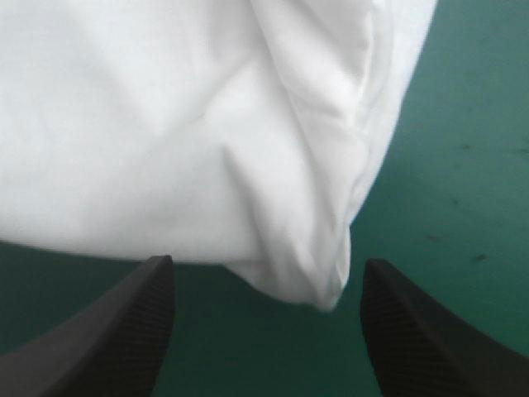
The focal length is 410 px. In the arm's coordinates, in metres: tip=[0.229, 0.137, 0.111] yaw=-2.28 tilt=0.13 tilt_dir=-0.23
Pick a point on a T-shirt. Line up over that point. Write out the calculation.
T-shirt: pixel (322, 281)
Going straight down, the gripper lands at: (271, 255)
Offset right in the picture ≈ 0.018 m
Offset up in the picture ≈ -0.008 m
Picture right, in the arm's axes = (cos(yaw), sin(yaw)) = (cos(-2.28), sin(-2.28)) = (-0.651, -0.759)
Picture up, in the arm's axes = (-sin(yaw), cos(yaw)) = (0.759, -0.651)
Move = offset right × picture right + offset up × picture up = 0.018 × (-0.651, -0.759) + (-0.008) × (0.759, -0.651) = (-0.018, -0.008) m
Goal = tip + move = (0.229, 0.137) + (-0.018, -0.008) = (0.211, 0.129) m
Distance to move = √((-0.018)² + (-0.008)²) = 0.01970 m
Lined up to begin with (within 0.02 m)? 0.01970 < 0.02, so yes
